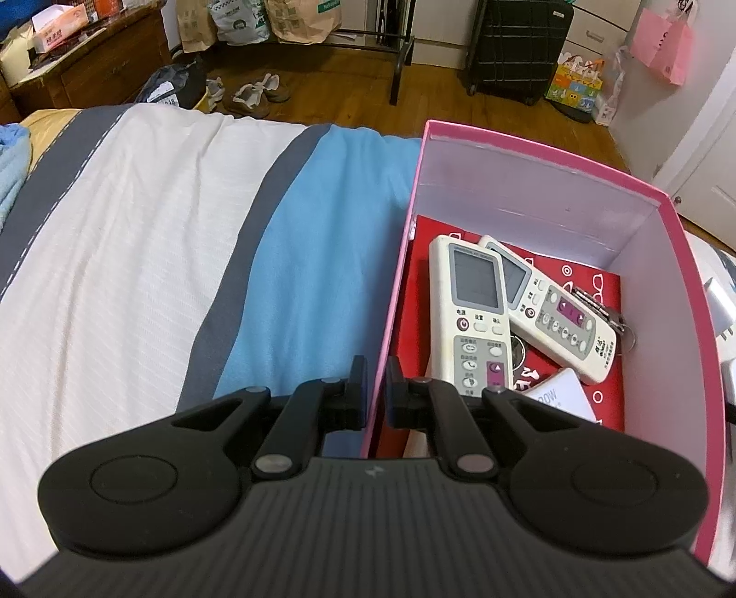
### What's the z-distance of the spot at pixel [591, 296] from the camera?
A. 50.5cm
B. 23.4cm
B.

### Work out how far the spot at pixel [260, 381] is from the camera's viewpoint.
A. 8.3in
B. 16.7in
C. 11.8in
A.

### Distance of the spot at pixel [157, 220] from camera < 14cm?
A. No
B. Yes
A.

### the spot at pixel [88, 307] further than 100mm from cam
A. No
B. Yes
B.

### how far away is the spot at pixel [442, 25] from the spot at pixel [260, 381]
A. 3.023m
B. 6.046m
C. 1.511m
C.

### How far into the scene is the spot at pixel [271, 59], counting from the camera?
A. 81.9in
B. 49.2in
B.

